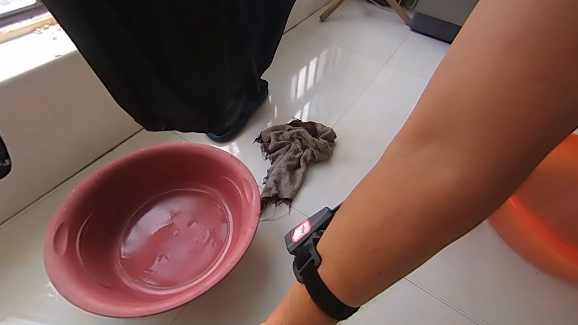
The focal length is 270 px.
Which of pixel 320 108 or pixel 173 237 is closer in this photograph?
pixel 173 237

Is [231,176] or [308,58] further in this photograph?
[308,58]

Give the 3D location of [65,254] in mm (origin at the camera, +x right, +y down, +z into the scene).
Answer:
(-403, 166, 483)

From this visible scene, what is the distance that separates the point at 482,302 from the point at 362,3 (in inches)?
56.56

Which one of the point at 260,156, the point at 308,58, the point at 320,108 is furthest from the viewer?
the point at 320,108

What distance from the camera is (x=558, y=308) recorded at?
0.666 m

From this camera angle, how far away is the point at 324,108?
1.991 meters

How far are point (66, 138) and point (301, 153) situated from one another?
62.3cm

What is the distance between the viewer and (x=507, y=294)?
0.805 meters

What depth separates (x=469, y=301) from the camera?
899 millimetres

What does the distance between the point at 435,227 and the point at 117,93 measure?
325 mm

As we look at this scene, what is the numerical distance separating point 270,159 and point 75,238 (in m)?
0.464

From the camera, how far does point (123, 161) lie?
0.604 m

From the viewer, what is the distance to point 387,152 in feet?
0.792

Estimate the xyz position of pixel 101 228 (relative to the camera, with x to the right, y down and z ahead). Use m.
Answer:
(-0.400, 0.141, 0.572)

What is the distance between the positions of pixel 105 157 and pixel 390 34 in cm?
142.3

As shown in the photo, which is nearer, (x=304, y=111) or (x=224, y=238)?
(x=224, y=238)

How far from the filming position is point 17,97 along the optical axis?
613 millimetres

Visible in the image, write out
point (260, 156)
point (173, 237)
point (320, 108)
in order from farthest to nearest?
point (320, 108), point (260, 156), point (173, 237)

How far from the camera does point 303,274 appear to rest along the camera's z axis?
26.1 centimetres

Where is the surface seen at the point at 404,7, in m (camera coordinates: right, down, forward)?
(0.592, -0.792, 1.370)

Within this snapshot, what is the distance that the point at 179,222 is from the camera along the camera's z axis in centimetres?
64.2

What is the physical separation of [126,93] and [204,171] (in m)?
0.384
